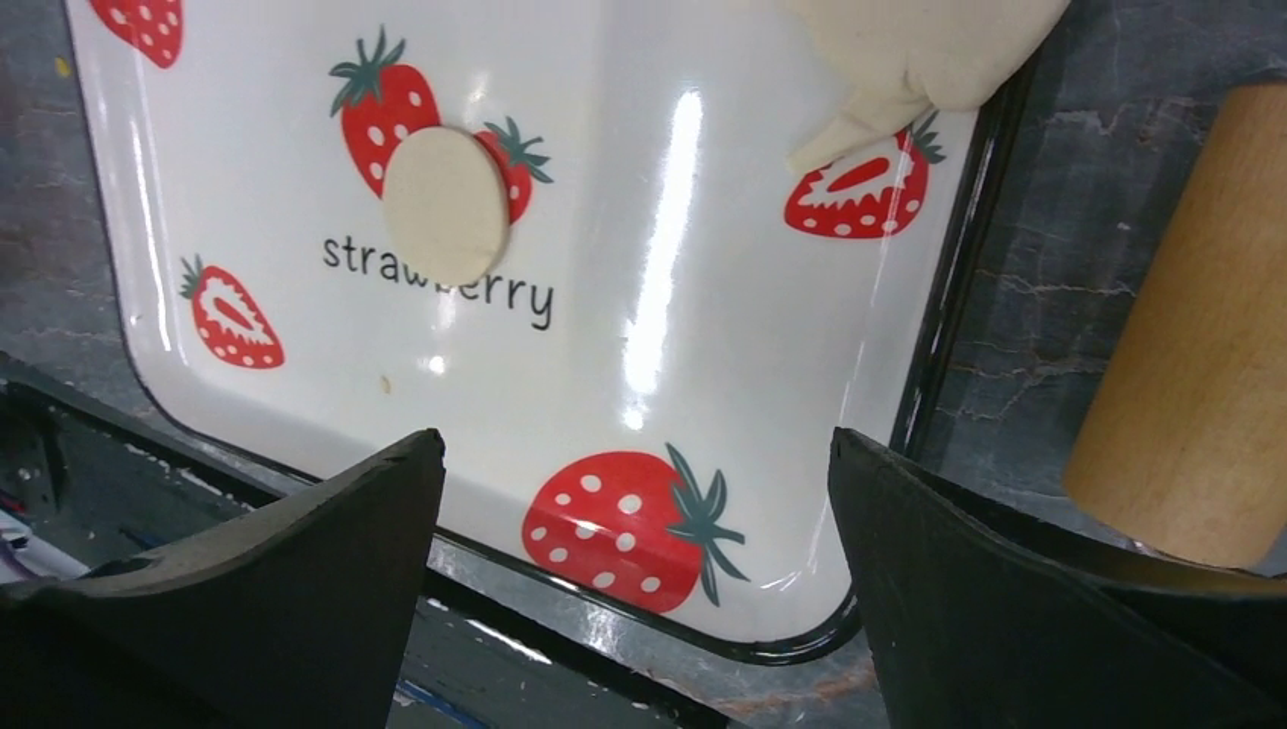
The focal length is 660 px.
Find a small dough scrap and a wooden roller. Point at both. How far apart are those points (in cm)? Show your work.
Small dough scrap: pixel (443, 183), depth ≈ 22.7 cm
Wooden roller: pixel (1176, 467), depth ≈ 13.4 cm
Offset across the image ≈ 19.8 cm
Depth offset = 22.7 - 13.4 = 9.3 cm
Straight-line distance = √(offset across the image² + depth offset²) = √(19.8² + 9.3²) = 21.9 cm
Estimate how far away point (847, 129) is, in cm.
17.1
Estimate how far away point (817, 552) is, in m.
0.213
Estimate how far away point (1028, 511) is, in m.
0.185
